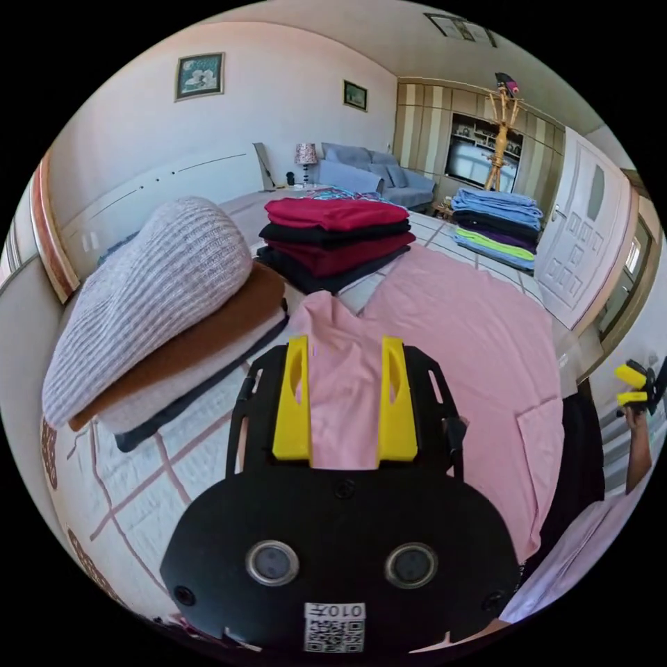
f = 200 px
Estimate how far from the lens the spot at (488, 329) is. Roughly is fine. Say it as you would aloud.
=> Forty-five centimetres.
how much further back is the spot at (393, 190) compared to the spot at (385, 296)
Roughly is fine. Say it as you would aloud.
=> Two hundred one centimetres.
how far away is the spot at (365, 232) from the camera in this shot
Roughly is fine. Say it as you would aloud.
=> Forty-six centimetres.
What distance separates the spot at (341, 192) from the camera? Roughly is fine. Say it as you would aloud.
=> One hundred five centimetres.
The spot at (482, 422) is how far from the camera? Roughly is fine. Say it as you would aloud.
=> Twenty-nine centimetres.
